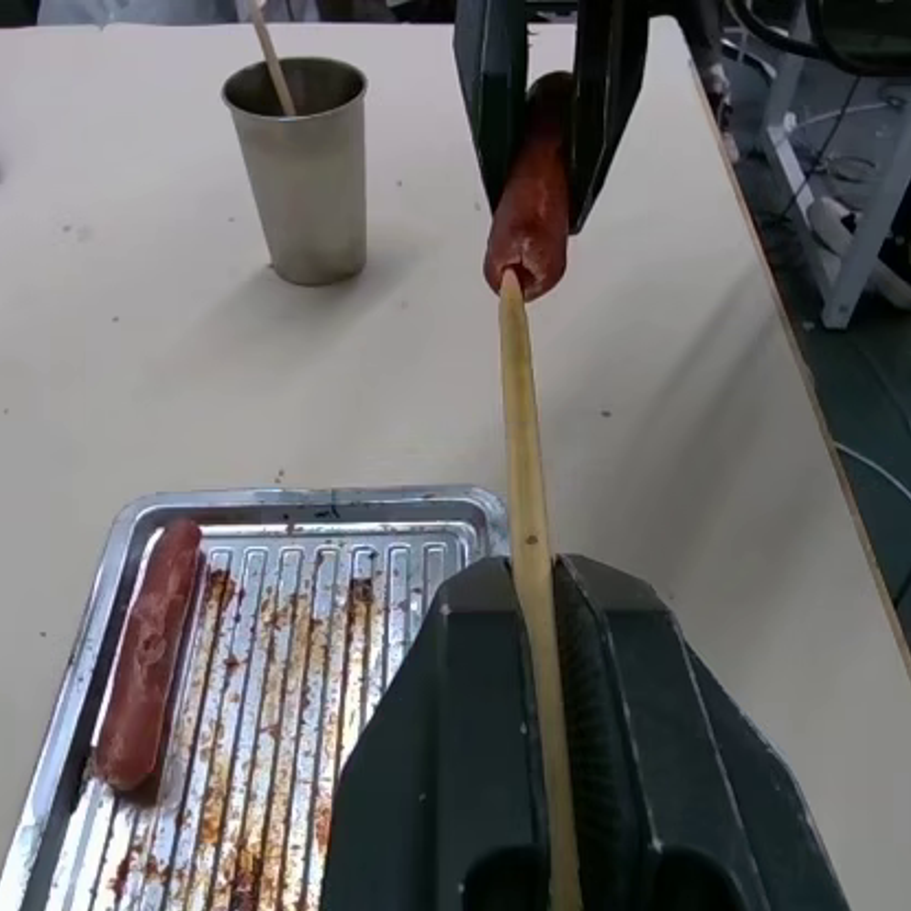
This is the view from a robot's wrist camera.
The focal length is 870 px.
The width across the cup near column 299, row 165 works out to 5.3cm.
The length of the cup near column 299, row 165 is about 10.4cm.
Of the two, the held sausage near column 527, row 185 and the wooden skewer near column 521, row 486, the one nearest the camera is the wooden skewer.
